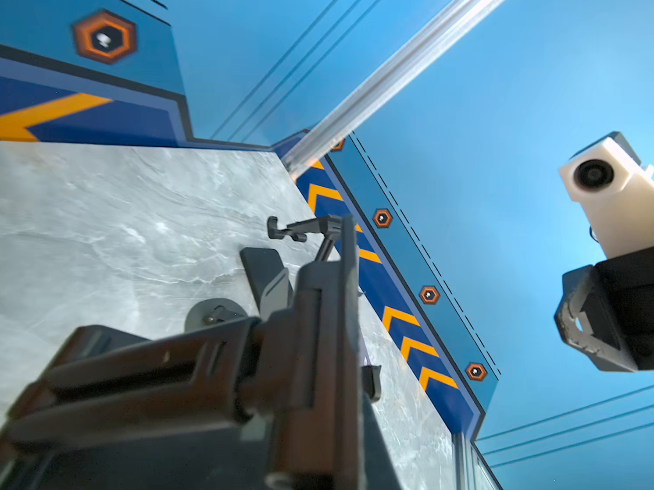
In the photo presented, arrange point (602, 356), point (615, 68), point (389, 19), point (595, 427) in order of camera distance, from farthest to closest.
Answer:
point (595, 427)
point (615, 68)
point (389, 19)
point (602, 356)

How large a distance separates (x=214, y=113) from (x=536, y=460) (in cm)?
93.7

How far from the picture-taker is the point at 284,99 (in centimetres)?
46.5

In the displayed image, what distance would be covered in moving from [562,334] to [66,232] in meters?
0.368

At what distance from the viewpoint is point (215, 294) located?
1.117ft

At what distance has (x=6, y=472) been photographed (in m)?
0.074

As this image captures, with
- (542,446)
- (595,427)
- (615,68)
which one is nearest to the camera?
(615,68)

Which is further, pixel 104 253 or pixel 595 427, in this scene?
pixel 595 427

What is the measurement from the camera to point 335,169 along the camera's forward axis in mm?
674

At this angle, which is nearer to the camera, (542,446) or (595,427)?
(595,427)

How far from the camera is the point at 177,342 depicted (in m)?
0.073

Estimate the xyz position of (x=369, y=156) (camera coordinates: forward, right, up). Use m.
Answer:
(0.641, 0.096, 0.182)

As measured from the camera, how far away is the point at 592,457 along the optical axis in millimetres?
613

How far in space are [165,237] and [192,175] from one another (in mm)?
112

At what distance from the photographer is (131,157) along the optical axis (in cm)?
34.4

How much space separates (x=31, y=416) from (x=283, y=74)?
41.8 centimetres

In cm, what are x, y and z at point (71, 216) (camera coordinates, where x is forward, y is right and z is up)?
(26.5, -21.4, 2.3)

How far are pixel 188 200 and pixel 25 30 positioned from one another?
19.1cm

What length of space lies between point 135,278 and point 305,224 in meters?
0.173

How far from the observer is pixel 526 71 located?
0.510 meters

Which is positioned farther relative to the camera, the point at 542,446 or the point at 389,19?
the point at 542,446

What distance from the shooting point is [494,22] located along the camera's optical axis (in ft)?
1.670

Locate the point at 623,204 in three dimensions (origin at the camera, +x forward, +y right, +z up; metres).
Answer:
(0.190, 0.206, 0.026)
